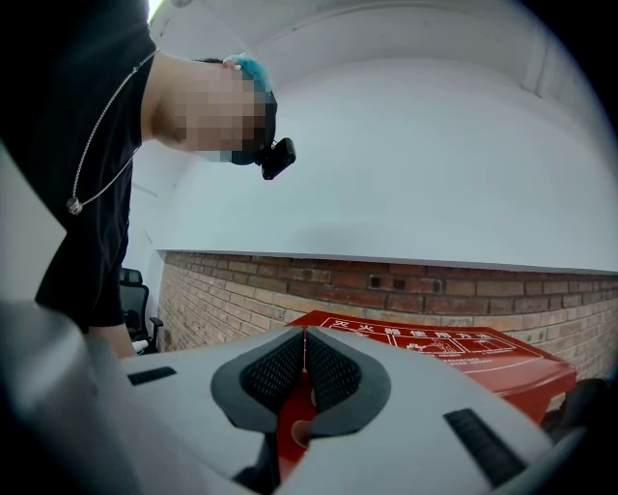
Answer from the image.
Q1. Work out whether pixel (x=233, y=292) or pixel (x=293, y=202) is the more distant one.
A1. pixel (x=233, y=292)

Q2. Where along the depth axis is pixel (x=358, y=117), counting from the camera in m? Just the number.
A2. 0.459

Q3. From this vantage point, how far off is pixel (x=427, y=250) in m? Just the number.
A3. 0.284

Q4. Work out how much farther pixel (x=335, y=138) lies from the camera than pixel (x=334, y=240) does. [m] Just the number.
A4. 0.091

Q5. Give the 3D distance separating pixel (x=358, y=117) and pixel (x=334, y=240). [m] Just the number.
A5. 0.535

